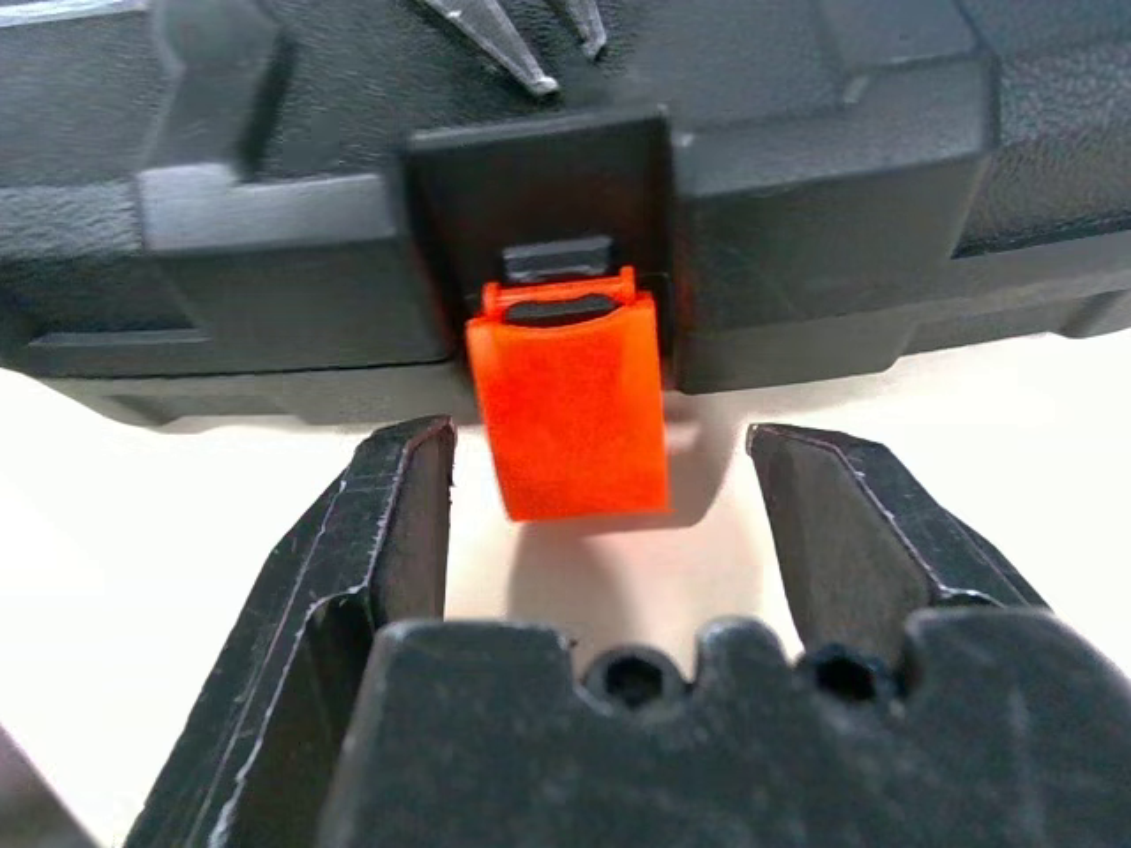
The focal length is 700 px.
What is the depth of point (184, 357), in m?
0.106
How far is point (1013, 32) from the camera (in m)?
0.082
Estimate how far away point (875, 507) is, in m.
0.072
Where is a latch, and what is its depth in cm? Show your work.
Position in the image: (571, 408)
Edge pixels: (481, 409), (662, 388)
Size in pixels = sqrt((662 - 481)**2 + (409 - 388)**2) = 182 px
Actual size ~ 2.6 cm
Depth = focal length * actual size / size in pixels = 700 * 2.6 / 182 = 10.0 cm
